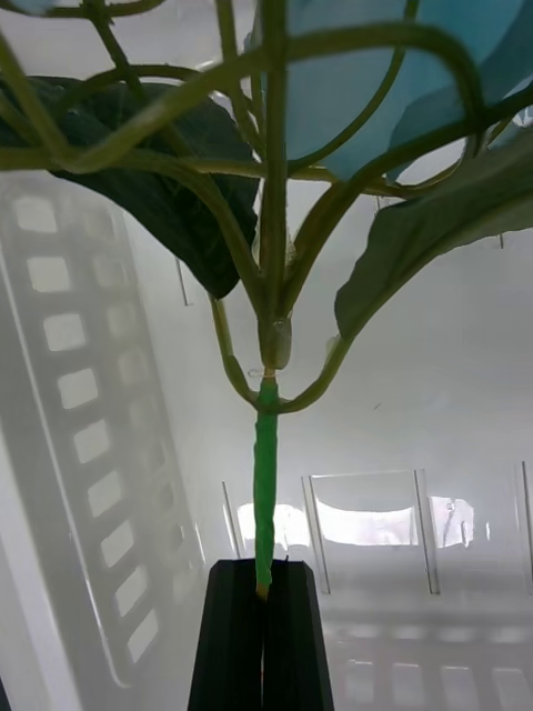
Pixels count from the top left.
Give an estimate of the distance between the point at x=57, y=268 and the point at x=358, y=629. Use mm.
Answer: approximately 251 mm
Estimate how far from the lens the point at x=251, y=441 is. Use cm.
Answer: approximately 24.3 cm
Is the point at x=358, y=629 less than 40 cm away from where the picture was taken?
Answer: yes
